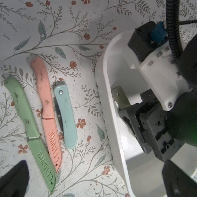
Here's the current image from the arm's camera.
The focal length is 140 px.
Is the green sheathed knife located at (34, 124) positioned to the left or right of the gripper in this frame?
Confirmed: left.
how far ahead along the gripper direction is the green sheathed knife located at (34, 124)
Still 0.09 m.
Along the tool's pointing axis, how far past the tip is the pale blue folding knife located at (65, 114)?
Roughly 0.11 m ahead of the tips.
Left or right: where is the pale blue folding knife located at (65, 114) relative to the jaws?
For the pale blue folding knife located at (65, 114), it's left.
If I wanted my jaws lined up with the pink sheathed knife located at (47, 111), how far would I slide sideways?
About 0.07 m left, I think.
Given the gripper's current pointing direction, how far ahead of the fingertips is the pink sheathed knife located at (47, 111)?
The pink sheathed knife located at (47, 111) is 0.11 m ahead.
